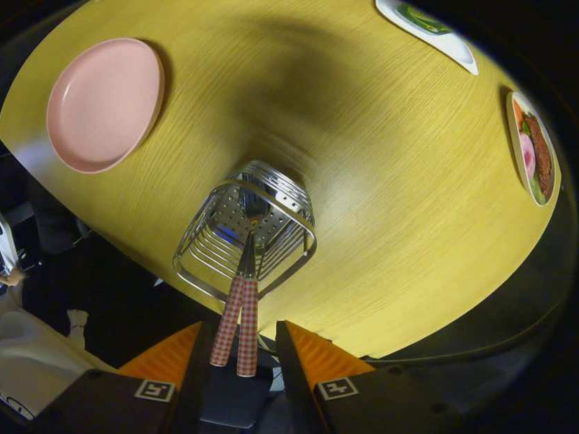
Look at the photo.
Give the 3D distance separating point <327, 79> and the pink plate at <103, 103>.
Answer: 24.6 cm
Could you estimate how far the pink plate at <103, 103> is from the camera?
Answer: 16.9 cm
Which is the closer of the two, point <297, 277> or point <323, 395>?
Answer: point <323, 395>
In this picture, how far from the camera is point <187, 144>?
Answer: 20.6 cm
